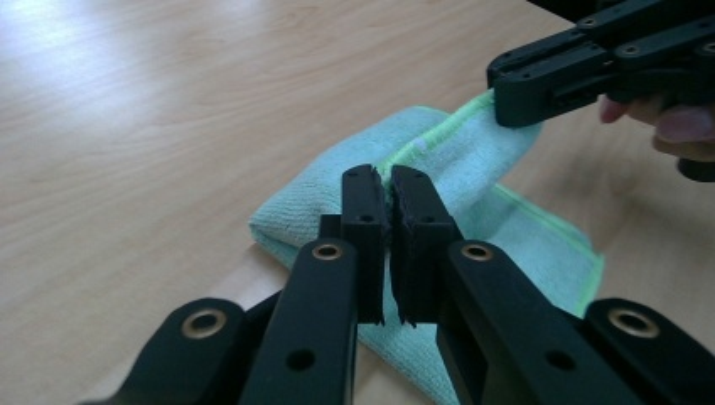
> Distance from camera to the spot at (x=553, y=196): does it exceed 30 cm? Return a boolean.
False
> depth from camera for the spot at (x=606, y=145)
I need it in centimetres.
It's about 26.5 cm away.
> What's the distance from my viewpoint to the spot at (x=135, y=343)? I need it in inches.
5.6 in, roughly.
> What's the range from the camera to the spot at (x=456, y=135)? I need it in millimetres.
The depth is 142 mm.
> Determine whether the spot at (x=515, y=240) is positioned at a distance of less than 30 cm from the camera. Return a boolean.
True
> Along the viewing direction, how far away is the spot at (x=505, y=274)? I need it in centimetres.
Around 6.7 cm.
